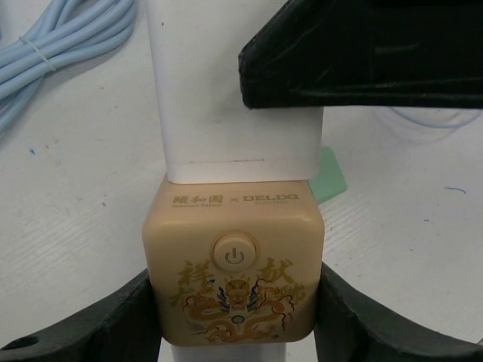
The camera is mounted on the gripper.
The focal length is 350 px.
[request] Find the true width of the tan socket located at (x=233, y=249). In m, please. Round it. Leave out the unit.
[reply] 0.05
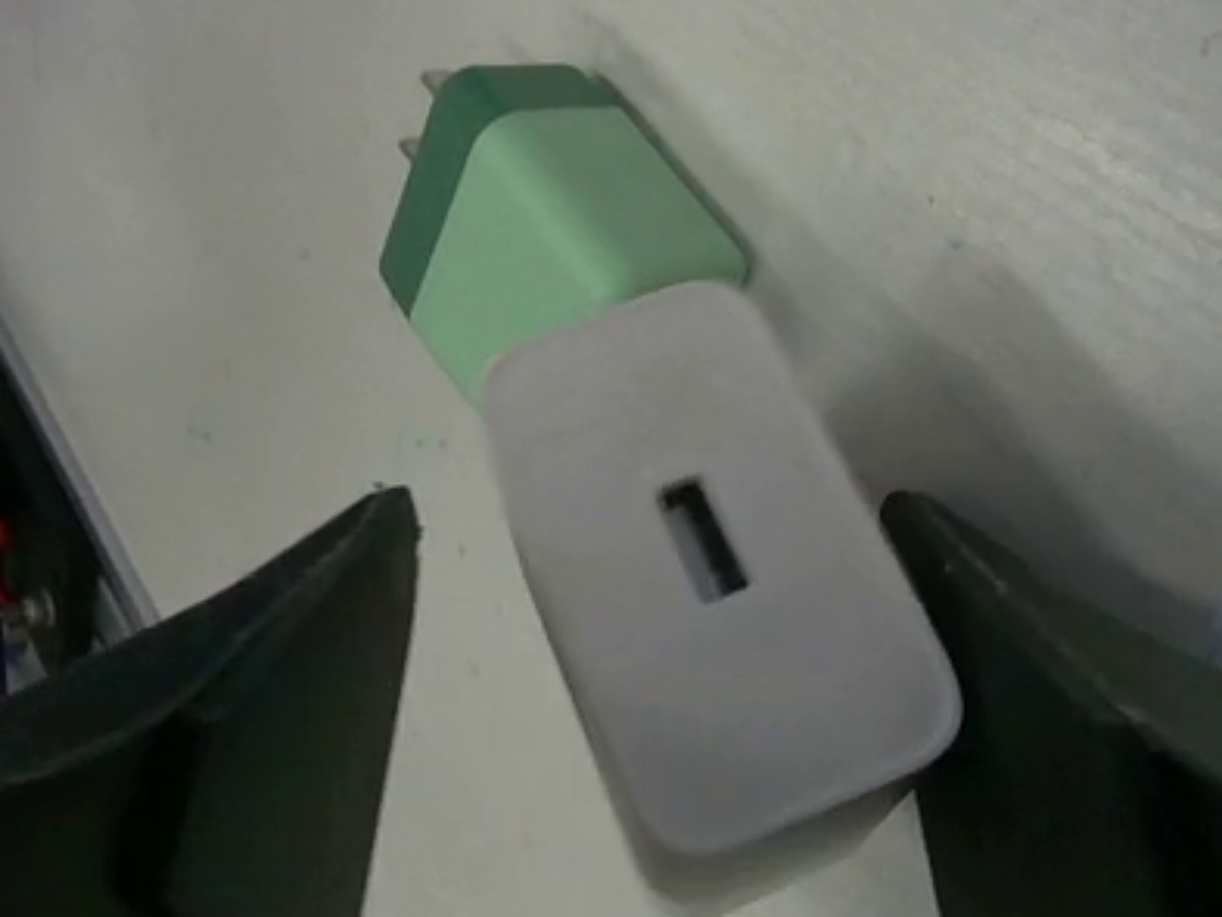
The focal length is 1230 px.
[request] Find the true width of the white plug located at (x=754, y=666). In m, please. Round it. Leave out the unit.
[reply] 0.03
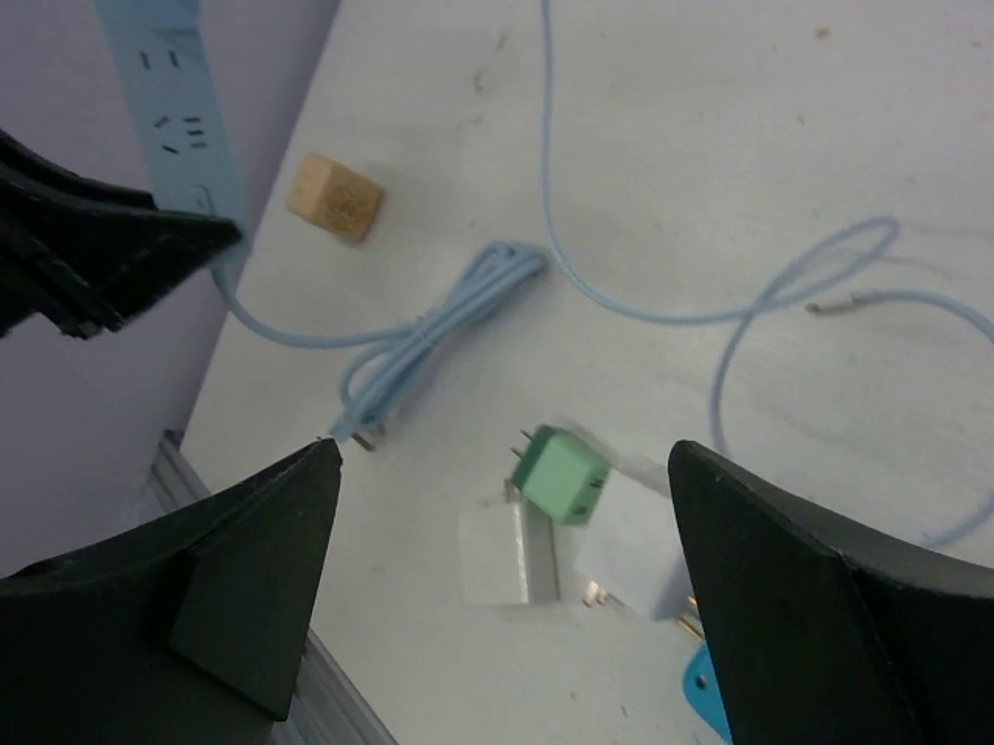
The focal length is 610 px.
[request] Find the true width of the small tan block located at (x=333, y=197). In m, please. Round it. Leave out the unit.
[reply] 0.08
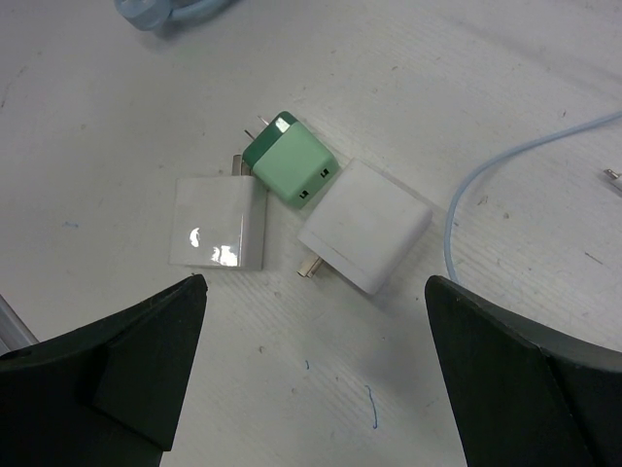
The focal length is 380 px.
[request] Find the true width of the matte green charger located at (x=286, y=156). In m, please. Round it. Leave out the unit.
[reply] 0.05
